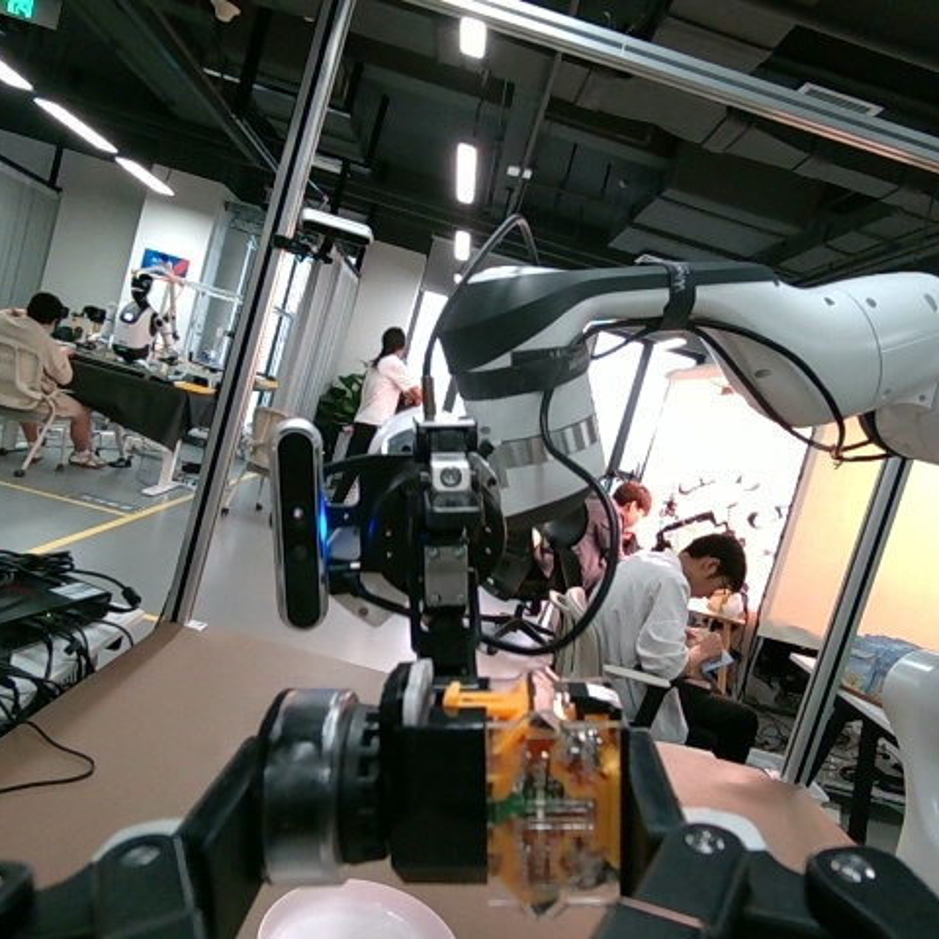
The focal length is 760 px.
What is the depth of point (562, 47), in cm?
135.3
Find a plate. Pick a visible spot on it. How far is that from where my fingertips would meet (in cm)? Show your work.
Where the fingertips would meet: pixel (449, 764), depth ≈ 16.4 cm
Plate: pixel (358, 908), depth ≈ 71.0 cm
Forward = object depth - fingertip depth = 71.0 - 16.4 = 54.6 cm
Right of the fingertips ≈ -12.0 cm
Down from the fingertips ≈ 34.4 cm
Total distance = √(forward² + right² + down²) = √(54.6² + (-12.0)² + 34.4²) = 65.6 cm
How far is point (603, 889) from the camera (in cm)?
14.4
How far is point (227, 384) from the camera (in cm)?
132.7
